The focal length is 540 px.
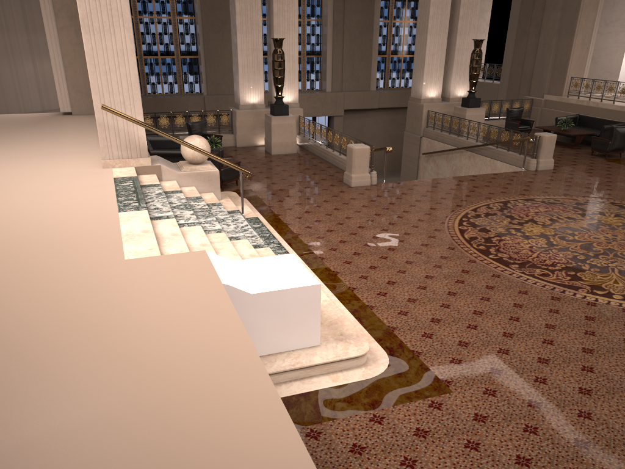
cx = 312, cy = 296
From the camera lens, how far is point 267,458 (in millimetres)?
2736

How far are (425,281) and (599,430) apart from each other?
3.05 m

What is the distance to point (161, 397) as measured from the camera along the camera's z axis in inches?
125

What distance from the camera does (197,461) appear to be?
2712 mm

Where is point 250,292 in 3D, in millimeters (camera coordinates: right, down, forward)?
(-555, -31, 4820)

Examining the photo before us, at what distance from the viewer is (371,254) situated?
7.90 m

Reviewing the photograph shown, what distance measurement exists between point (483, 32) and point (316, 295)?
20.9 m

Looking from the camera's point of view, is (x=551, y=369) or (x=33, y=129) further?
(x=33, y=129)

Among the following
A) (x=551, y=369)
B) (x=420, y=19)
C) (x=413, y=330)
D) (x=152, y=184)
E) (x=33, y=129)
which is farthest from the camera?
(x=420, y=19)

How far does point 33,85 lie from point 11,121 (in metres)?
8.11

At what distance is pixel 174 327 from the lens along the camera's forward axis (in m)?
3.94

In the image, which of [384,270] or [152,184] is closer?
[384,270]

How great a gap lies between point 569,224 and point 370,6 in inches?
642

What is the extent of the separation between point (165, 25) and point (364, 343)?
62.4 feet

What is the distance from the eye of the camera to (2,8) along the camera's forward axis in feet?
59.6

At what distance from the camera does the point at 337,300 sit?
257 inches

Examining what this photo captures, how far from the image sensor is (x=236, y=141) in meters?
15.1

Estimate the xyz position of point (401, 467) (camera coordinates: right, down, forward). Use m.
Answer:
(0.66, 1.28, 4.02)

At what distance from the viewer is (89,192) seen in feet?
23.7

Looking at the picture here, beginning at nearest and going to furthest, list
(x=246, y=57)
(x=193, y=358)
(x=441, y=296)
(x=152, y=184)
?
(x=193, y=358) → (x=441, y=296) → (x=152, y=184) → (x=246, y=57)

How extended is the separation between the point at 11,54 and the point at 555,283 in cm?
1984

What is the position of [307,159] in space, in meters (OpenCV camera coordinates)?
(-0.13, -3.52, 13.82)

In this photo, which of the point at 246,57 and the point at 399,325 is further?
the point at 246,57
